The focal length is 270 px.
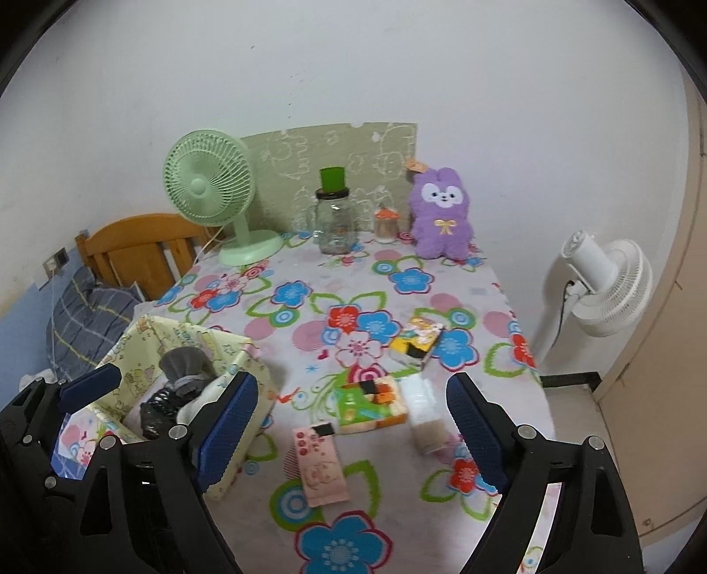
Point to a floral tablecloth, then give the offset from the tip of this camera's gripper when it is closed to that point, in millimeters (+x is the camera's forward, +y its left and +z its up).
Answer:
(309, 283), offset (380, 79, 73)

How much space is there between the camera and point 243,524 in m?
0.182

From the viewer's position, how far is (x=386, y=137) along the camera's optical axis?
55.2cm

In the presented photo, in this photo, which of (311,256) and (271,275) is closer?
(271,275)

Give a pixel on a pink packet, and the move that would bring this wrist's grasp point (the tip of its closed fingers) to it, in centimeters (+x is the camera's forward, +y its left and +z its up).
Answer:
(321, 464), offset (10.4, 3.1, -12.2)

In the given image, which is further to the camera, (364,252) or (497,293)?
(364,252)

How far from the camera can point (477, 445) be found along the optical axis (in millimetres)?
79

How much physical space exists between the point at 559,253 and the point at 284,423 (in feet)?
2.739

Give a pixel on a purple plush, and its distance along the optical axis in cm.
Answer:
(440,217), 52.6 cm

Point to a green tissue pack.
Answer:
(369,404)

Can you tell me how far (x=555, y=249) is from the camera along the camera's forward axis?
631mm

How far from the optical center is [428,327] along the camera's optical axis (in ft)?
1.169

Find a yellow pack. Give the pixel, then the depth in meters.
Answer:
[416,340], 0.340 meters

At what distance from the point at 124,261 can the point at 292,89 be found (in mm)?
944

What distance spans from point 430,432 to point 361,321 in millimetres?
207

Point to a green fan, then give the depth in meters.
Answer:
(212, 194), 0.453 meters

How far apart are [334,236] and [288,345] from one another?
28.0 centimetres

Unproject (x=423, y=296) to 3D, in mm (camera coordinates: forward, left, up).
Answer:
(455, -124, 11)

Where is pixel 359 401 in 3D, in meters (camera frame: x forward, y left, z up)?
(0.273, -0.009, -0.103)

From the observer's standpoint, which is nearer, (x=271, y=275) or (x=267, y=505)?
(x=267, y=505)

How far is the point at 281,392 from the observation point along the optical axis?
1.038 feet

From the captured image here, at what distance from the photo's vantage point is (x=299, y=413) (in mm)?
292

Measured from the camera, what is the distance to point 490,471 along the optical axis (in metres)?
0.066
